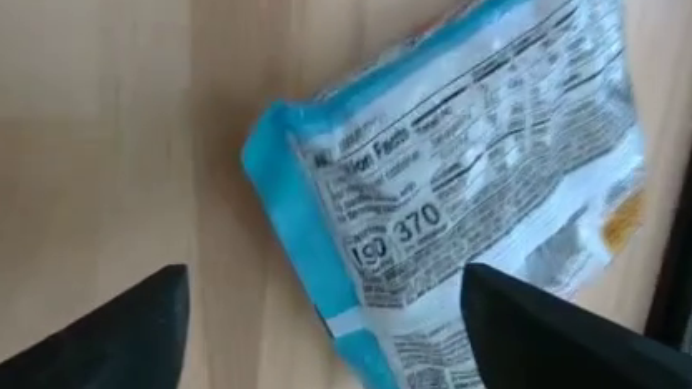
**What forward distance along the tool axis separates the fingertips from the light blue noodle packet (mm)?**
The light blue noodle packet is 42 millimetres ahead.

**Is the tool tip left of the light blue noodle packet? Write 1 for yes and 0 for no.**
1

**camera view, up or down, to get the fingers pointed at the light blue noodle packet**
Direction: up.

